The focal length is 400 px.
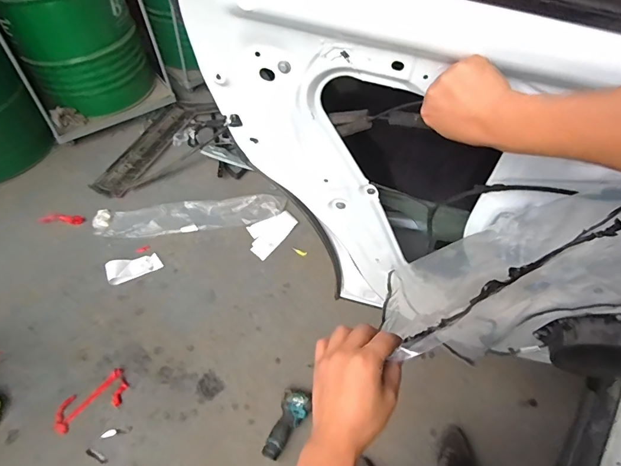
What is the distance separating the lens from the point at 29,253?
1.637 m

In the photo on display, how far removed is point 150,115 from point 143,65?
254 mm

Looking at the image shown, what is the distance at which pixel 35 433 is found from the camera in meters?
1.204

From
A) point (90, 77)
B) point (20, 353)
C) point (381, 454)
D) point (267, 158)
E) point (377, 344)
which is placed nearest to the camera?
point (377, 344)

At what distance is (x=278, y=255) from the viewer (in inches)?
65.31

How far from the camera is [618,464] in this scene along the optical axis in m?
0.837

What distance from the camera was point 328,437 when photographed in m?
0.352

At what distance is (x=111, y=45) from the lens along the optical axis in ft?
6.041

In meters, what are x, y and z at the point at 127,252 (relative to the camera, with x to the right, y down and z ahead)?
(-0.759, 0.082, 1.637)

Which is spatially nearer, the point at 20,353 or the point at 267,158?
the point at 267,158

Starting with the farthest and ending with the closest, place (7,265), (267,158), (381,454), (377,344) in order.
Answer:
(7,265), (381,454), (267,158), (377,344)

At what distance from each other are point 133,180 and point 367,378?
179.7 cm

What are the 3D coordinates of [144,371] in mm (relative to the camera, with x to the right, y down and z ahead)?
(-550, 458, 1309)

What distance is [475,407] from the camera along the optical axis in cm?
130.6

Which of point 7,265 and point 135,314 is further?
point 7,265

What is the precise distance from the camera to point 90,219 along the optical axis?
174.2cm

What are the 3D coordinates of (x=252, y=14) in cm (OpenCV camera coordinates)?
(-6.5, -24.7, 44.7)

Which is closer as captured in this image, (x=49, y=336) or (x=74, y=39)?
(x=49, y=336)

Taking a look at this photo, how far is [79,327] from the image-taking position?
1.417m

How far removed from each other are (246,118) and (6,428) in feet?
4.176

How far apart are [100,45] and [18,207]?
828mm

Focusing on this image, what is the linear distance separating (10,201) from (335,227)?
1.781 m

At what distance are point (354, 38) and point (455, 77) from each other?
0.421 feet
